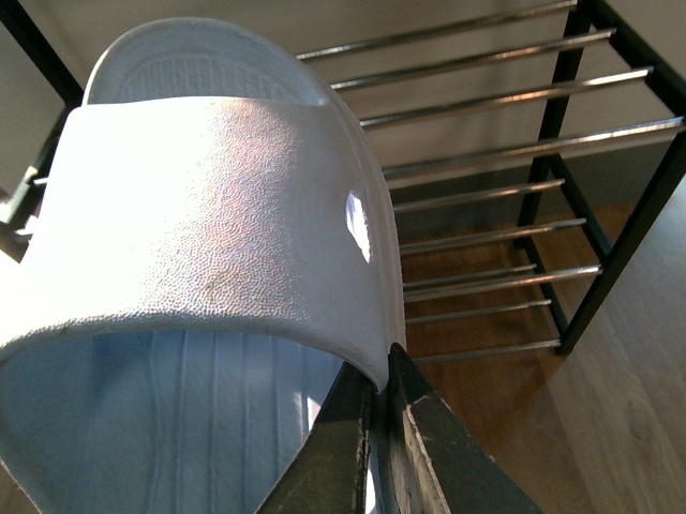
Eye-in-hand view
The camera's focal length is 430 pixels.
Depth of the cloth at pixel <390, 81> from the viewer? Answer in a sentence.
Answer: I can't find the cloth in this picture.
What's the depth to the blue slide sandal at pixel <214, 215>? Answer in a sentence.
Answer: From the lens, the blue slide sandal at pixel <214, 215> is about 7.8 cm away.
